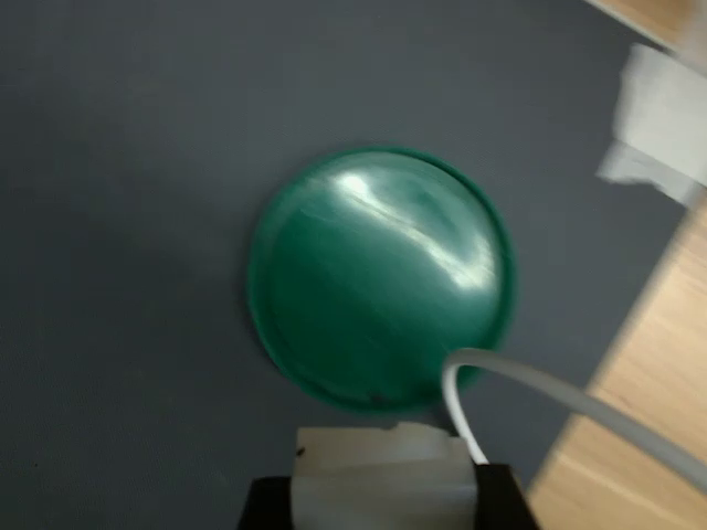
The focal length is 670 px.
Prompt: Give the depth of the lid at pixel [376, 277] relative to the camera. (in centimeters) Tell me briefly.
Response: In this image, the depth of the lid at pixel [376, 277] is roughly 22.3 cm.

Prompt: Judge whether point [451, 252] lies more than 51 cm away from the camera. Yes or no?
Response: no

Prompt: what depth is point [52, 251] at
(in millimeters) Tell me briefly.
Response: Point [52, 251] has a depth from the camera of 220 mm.

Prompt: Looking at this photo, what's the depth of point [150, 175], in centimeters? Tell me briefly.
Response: The estimated depth of point [150, 175] from the camera is 21.9 cm.

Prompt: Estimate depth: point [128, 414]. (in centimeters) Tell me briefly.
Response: Point [128, 414] appears at a camera distance of 22.8 cm.

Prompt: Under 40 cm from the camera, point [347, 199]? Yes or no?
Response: yes

